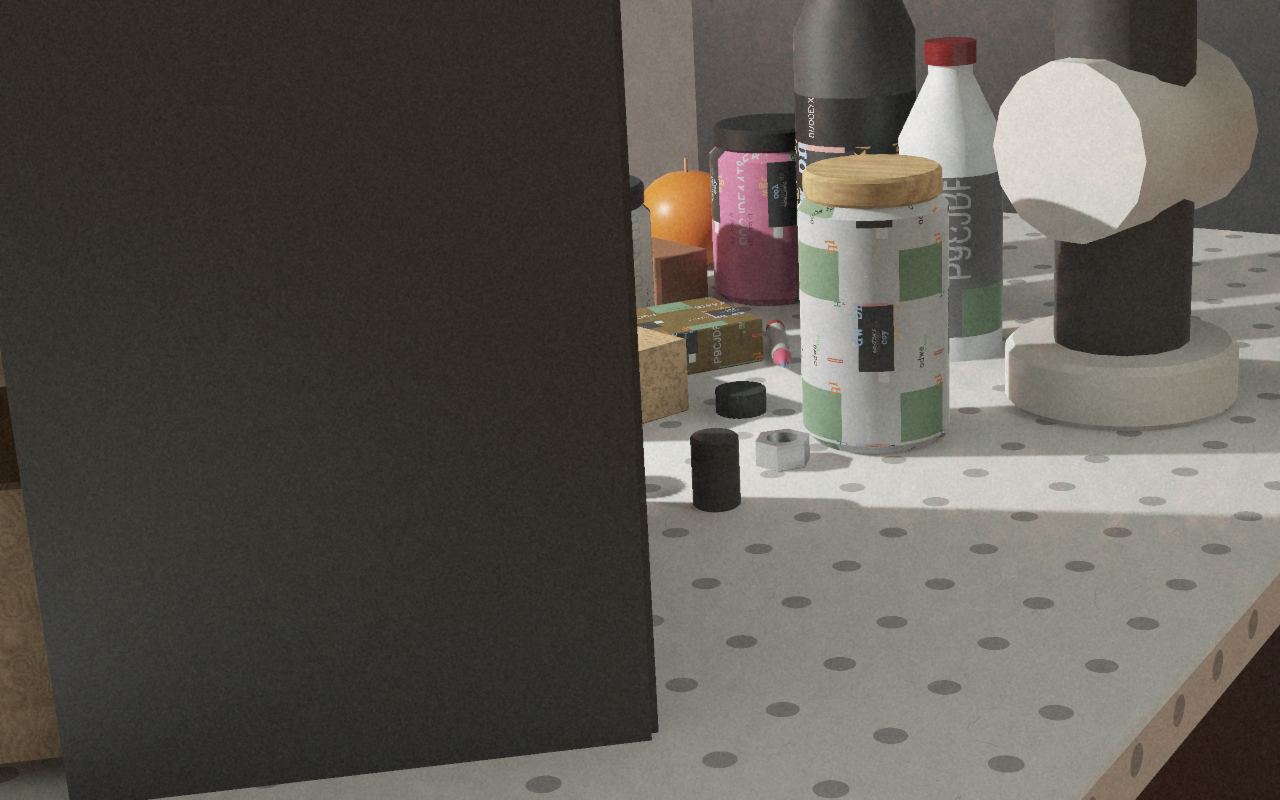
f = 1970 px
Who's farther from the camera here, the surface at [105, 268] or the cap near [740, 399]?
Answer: cap near [740, 399]
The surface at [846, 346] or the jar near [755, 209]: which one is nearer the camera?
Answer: surface at [846, 346]
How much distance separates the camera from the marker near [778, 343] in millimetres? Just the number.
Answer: 1196
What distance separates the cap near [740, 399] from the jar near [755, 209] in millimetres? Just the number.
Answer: 245
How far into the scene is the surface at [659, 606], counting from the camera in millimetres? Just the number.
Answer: 853
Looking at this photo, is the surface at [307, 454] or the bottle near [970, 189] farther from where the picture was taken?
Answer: bottle near [970, 189]
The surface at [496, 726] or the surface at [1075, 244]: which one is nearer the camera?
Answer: surface at [496, 726]
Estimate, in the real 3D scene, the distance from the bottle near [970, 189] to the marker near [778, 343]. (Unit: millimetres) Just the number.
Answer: 148
